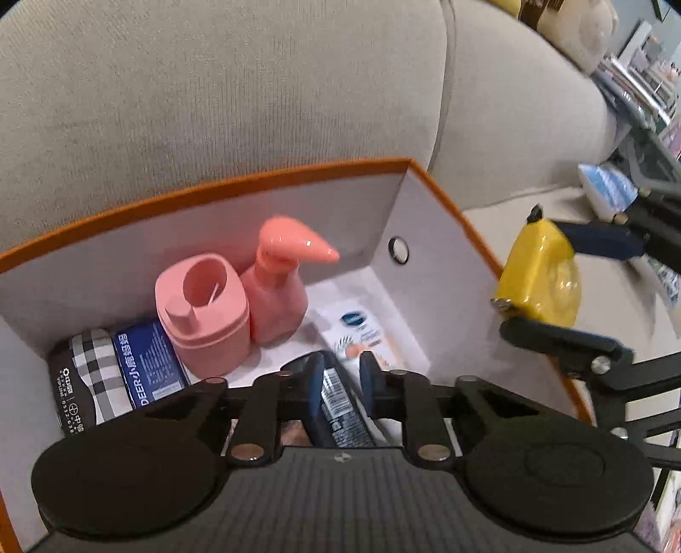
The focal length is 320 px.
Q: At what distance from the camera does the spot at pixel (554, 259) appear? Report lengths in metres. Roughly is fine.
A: I'd estimate 0.15 metres.
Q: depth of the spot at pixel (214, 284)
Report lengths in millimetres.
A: That's 189 millimetres.
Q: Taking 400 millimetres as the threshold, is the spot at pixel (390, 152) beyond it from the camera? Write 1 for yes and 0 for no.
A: 0
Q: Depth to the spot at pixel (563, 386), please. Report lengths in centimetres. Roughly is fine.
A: Roughly 15 centimetres from the viewpoint.
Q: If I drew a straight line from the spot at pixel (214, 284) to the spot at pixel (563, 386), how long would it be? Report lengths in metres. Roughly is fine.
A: I'd say 0.22 metres.
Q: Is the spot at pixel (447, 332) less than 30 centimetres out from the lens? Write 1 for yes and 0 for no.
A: 1
